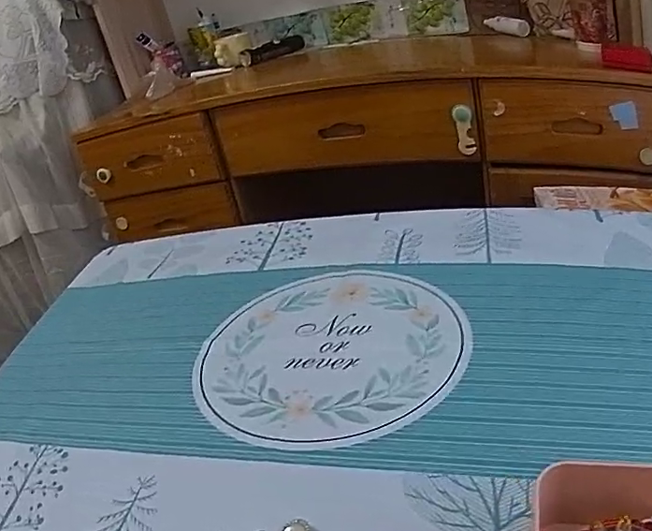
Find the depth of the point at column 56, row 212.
That's 1.256m.
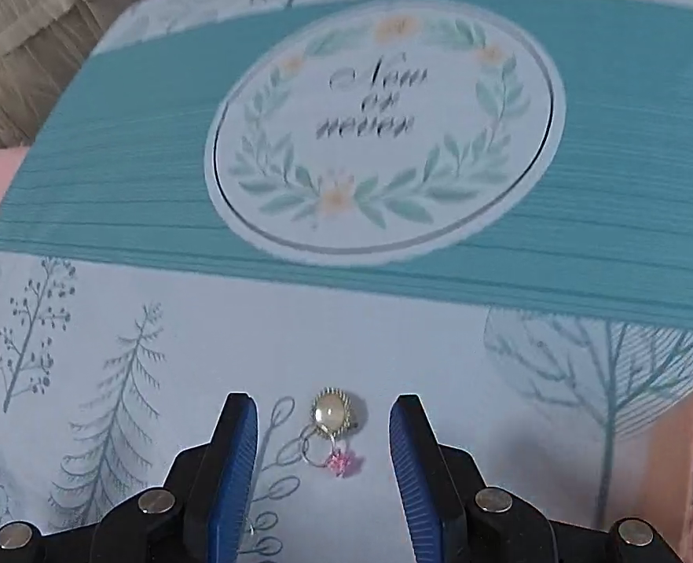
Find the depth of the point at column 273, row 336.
That's 0.202m.
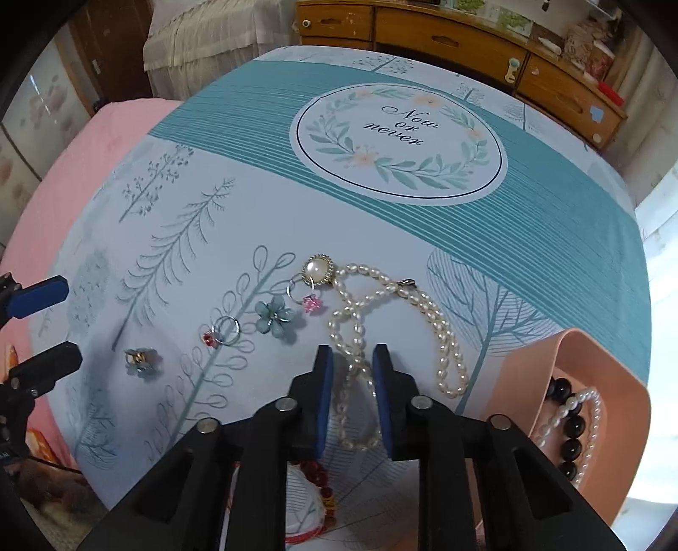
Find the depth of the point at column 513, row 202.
That's 0.167m.
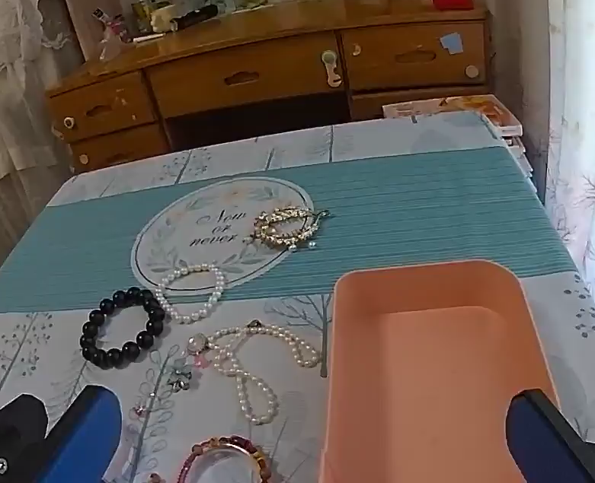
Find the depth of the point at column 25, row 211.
That's 1.293m.
